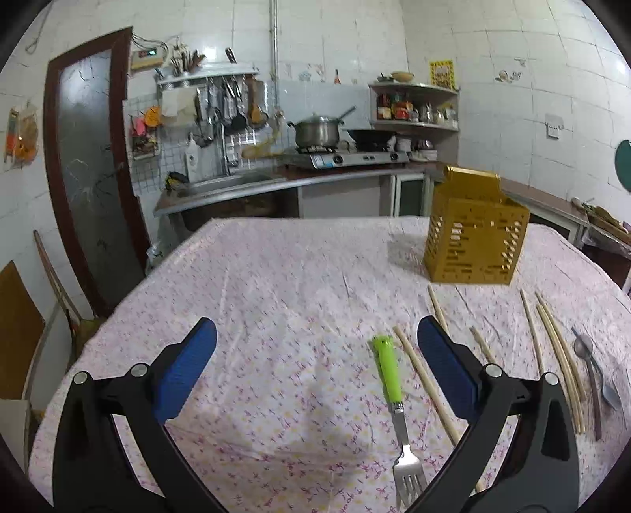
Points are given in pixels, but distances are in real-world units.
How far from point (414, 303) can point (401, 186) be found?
1.217m

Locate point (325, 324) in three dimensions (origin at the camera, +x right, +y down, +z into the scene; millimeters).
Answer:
(12, 83, 267)

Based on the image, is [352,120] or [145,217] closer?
[145,217]

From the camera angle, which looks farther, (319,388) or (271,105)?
(271,105)

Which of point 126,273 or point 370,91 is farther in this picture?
point 370,91

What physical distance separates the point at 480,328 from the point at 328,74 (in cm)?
179.5

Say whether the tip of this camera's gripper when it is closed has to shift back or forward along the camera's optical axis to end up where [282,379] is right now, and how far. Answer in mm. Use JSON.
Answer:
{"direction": "forward", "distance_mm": 72}

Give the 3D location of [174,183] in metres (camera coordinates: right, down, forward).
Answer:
(-0.747, -0.361, 1.101)

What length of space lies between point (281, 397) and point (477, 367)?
0.172 meters

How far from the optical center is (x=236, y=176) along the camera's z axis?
1.216 meters

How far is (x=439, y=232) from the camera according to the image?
31.4 centimetres

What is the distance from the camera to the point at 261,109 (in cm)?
126.4

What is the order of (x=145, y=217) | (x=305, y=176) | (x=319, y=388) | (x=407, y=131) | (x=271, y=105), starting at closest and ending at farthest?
(x=319, y=388), (x=305, y=176), (x=145, y=217), (x=271, y=105), (x=407, y=131)

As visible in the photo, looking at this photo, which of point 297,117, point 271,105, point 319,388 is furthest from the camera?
point 297,117

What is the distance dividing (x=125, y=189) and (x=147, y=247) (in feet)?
1.291

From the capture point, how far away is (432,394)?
0.176 metres

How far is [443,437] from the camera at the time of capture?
13.4cm

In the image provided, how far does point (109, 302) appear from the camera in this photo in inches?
45.98

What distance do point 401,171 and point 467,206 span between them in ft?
3.752

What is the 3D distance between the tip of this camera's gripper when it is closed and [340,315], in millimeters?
158

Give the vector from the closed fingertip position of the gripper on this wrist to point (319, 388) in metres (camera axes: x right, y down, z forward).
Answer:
(0.004, 0.088, 0.064)

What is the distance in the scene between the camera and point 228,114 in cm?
113.9

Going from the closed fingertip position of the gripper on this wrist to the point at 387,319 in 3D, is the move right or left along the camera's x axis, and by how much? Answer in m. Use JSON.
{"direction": "right", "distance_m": 0.086}

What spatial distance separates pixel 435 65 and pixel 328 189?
5.428 feet

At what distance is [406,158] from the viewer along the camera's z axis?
1.381m

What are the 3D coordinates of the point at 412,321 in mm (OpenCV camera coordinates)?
(116, 82, 266)

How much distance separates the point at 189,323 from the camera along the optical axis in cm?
26.4
